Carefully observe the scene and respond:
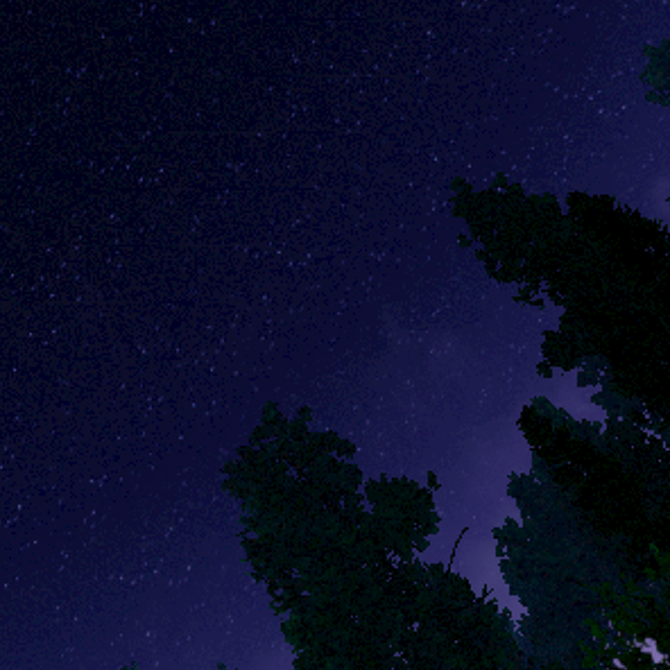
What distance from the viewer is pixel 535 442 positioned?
49.2m

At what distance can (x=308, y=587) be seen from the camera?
81934mm

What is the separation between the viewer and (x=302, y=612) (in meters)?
79.6

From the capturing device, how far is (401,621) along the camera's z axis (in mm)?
84660

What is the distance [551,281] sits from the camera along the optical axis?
2485 inches

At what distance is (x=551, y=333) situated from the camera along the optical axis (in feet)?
215
